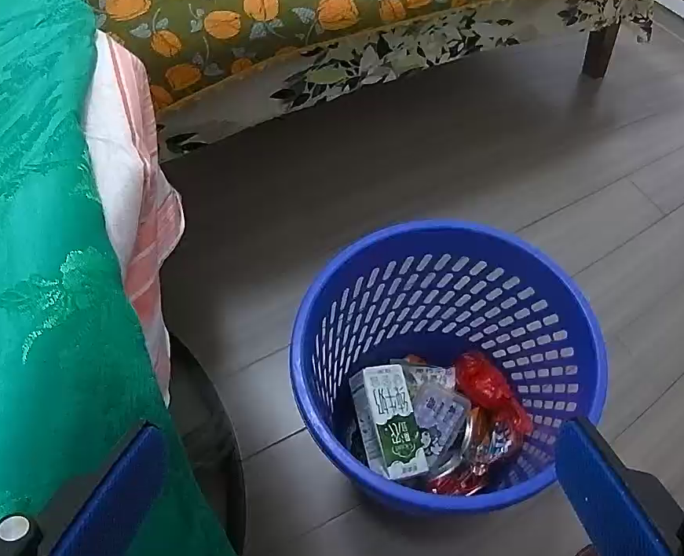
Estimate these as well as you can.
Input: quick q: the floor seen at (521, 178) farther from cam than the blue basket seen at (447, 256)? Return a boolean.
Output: True
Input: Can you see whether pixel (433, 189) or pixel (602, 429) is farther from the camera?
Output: pixel (433, 189)
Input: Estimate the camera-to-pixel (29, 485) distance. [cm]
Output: 10.5
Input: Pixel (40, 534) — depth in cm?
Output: 6.4
